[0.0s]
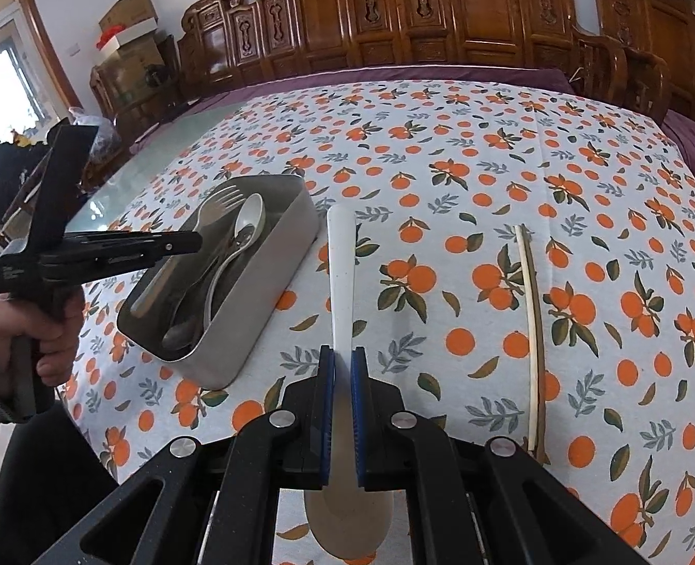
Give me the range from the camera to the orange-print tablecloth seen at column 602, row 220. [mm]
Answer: 242 millimeters.
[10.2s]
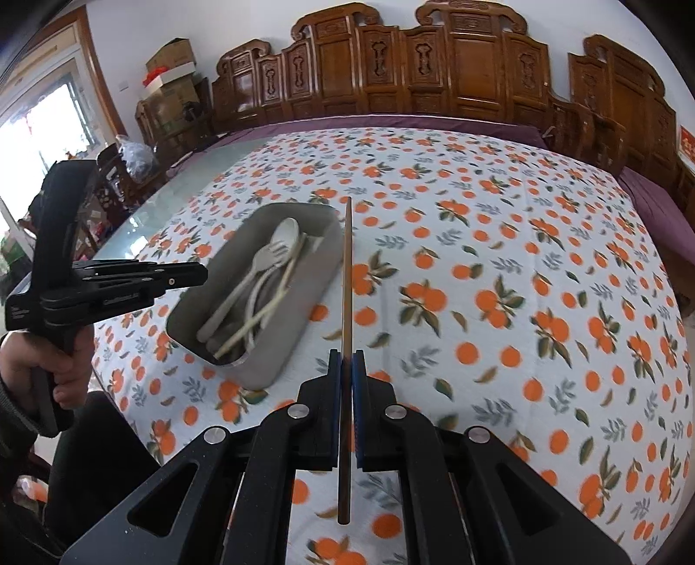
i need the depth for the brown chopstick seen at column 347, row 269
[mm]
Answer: 169 millimeters.
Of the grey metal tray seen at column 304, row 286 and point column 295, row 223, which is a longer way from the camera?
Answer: Point column 295, row 223.
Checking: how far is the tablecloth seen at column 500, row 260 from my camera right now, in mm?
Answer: 266 millimeters.
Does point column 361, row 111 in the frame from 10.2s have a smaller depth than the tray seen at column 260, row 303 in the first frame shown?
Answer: No.
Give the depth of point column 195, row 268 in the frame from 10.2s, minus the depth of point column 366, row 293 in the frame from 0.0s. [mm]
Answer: -51 millimeters.
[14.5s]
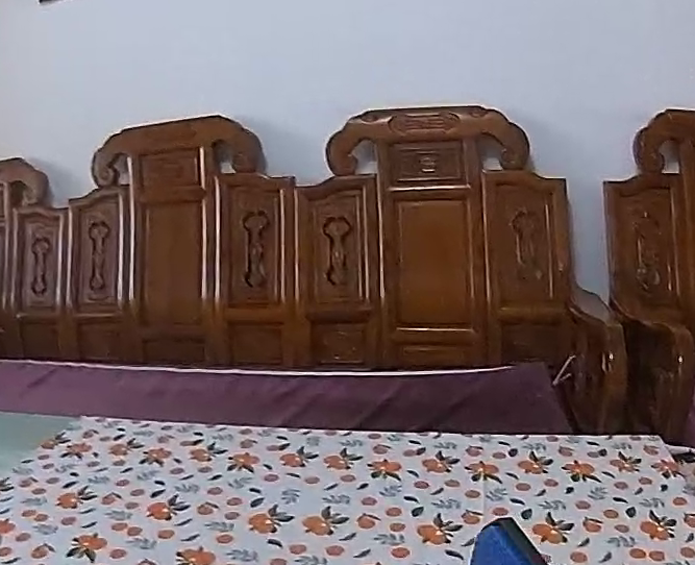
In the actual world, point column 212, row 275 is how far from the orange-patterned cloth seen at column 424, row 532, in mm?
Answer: 1151 millimeters.
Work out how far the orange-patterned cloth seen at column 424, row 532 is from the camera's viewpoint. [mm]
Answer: 709 millimeters.
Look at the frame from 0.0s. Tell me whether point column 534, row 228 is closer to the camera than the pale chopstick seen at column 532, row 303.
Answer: No.
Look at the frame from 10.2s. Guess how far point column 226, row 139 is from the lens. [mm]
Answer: 1398 millimeters.
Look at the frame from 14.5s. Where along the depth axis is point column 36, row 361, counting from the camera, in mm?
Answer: 1780 millimeters.
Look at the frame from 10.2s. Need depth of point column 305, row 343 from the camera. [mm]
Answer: 248 millimeters.
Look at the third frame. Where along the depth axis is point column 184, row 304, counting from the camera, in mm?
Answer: 1726 millimeters.
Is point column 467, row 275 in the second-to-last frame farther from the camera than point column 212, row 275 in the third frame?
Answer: No.
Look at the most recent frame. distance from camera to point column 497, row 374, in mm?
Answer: 1481 millimeters.
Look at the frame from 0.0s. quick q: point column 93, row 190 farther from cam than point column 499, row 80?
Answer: Yes.
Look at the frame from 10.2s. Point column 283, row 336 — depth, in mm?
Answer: 227 millimeters.
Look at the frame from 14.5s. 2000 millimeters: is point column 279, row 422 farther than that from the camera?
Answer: No.
